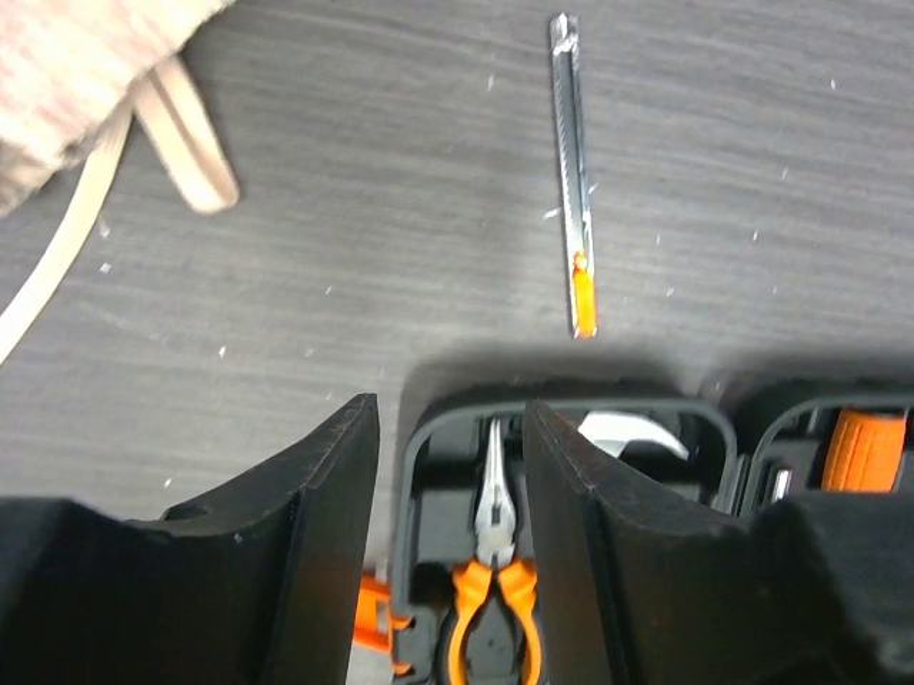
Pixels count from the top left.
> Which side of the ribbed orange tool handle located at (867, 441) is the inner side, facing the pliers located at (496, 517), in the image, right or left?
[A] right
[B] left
B
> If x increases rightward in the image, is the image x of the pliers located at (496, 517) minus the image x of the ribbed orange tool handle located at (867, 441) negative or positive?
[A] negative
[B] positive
A
